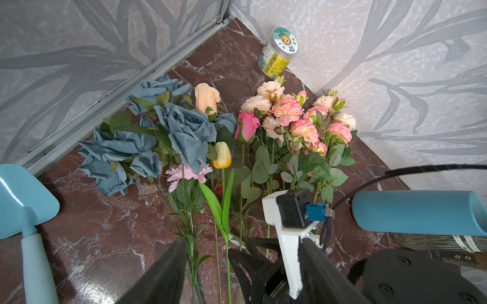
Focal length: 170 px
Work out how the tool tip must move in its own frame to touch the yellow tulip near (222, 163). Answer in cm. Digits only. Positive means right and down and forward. [-3.5, 6.2, 19.2]
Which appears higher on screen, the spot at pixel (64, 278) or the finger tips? The finger tips
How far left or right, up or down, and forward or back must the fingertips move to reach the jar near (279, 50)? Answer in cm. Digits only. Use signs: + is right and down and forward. [9.4, -10.7, 42.4]
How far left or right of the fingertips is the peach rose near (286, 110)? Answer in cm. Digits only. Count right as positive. 9.5
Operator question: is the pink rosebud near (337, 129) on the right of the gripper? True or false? True
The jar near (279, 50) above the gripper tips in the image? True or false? True
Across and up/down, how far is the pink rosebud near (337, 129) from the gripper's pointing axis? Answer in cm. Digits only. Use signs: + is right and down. [24.4, 6.2]
